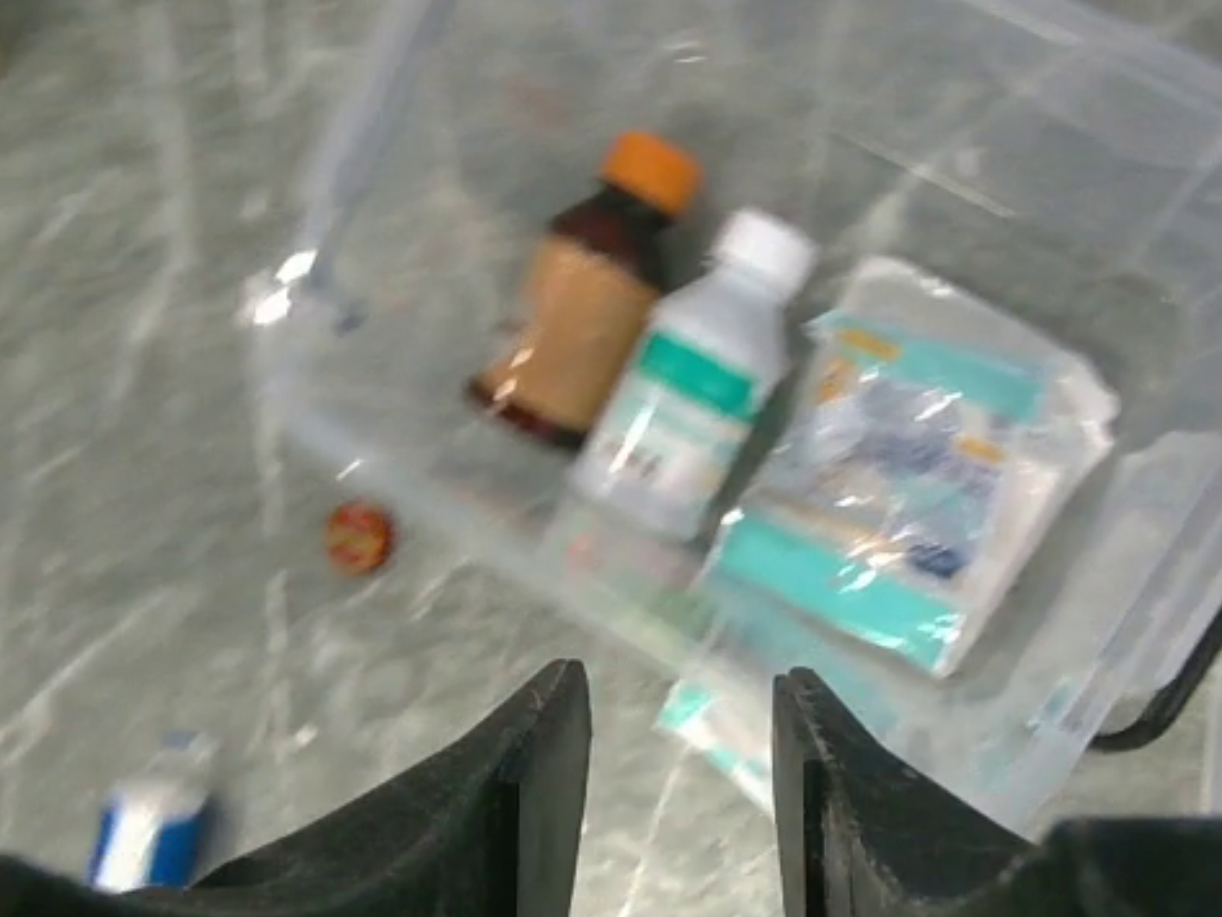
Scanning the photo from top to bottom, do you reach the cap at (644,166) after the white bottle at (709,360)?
No
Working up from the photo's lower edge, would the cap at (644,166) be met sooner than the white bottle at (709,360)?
No
